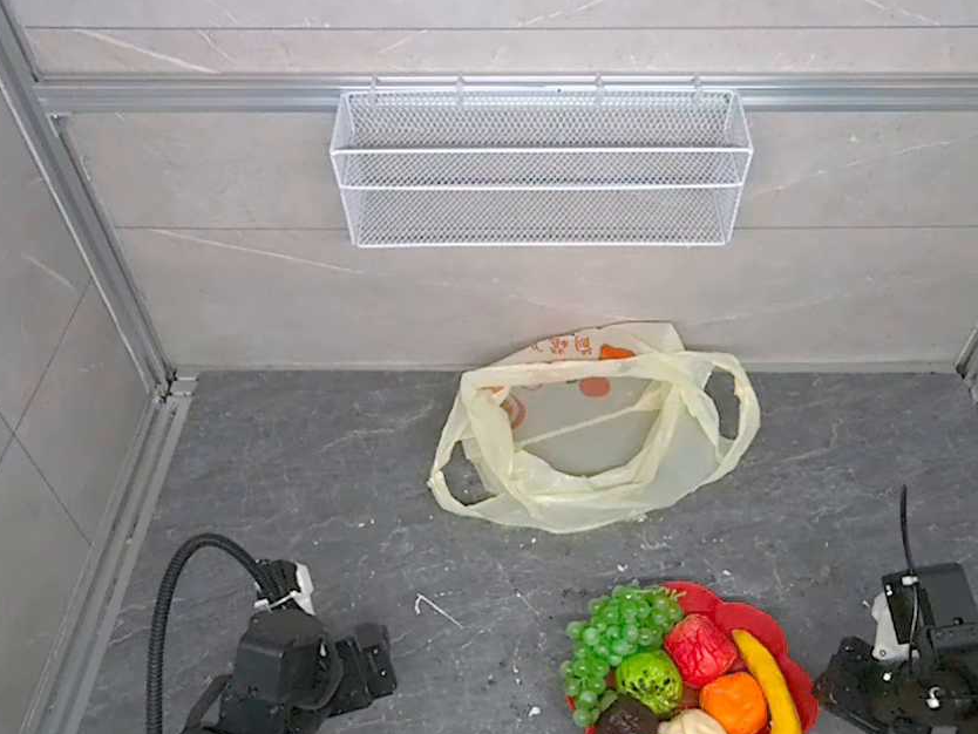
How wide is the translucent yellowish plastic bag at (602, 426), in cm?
37.7
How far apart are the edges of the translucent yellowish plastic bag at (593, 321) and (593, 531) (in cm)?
30.1
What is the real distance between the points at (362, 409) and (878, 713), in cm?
74.6
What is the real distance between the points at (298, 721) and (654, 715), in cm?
36.9
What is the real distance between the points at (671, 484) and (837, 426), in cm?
27.6
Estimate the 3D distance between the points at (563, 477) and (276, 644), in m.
0.46
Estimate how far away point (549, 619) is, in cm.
98.0
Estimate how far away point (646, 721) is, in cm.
84.5
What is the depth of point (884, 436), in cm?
116.0
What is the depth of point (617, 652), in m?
0.87
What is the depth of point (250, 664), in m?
0.63
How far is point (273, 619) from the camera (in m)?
0.66
